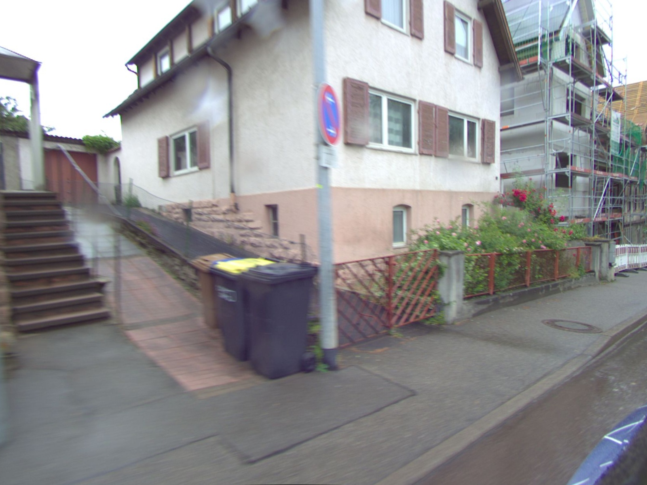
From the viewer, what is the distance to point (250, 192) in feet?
31.1

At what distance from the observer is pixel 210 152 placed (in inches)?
423

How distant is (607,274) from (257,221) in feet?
37.2

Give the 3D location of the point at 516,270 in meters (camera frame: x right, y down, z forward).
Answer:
(4.00, 0.56, 8.67)

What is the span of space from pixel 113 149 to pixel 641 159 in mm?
29207

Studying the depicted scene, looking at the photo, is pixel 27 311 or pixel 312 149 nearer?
pixel 27 311

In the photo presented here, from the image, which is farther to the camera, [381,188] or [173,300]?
[381,188]

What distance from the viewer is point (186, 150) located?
11941 mm

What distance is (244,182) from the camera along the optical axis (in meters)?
9.73

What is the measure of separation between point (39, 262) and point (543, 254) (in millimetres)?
10134

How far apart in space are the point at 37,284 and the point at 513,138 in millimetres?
18314

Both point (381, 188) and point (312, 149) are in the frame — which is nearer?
point (312, 149)

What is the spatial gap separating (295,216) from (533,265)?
5.19 meters

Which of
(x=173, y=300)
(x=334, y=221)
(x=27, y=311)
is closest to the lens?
(x=27, y=311)

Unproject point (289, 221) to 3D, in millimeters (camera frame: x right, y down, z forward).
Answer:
(-734, -436, 8599)

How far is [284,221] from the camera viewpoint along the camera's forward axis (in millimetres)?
8612

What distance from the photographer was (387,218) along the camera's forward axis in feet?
30.1

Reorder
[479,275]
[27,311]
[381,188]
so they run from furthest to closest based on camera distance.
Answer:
[381,188], [479,275], [27,311]

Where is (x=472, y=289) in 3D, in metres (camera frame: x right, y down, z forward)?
(2.51, 0.76, 7.03)

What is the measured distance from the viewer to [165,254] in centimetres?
767

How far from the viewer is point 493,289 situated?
24.7ft

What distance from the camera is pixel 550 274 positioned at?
10.1m

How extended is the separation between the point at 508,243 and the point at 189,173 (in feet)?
28.5
